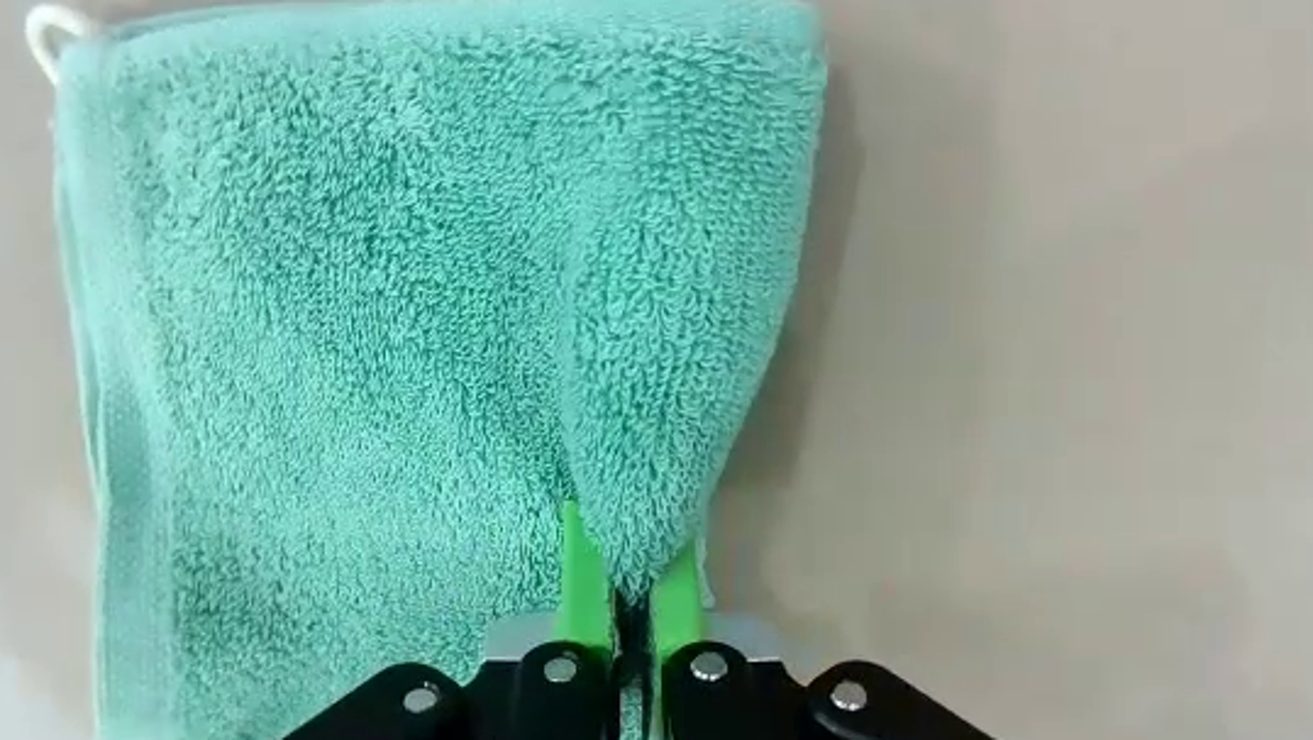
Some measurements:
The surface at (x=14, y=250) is 0 cm above the work surface.
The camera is 15 cm above the work surface.
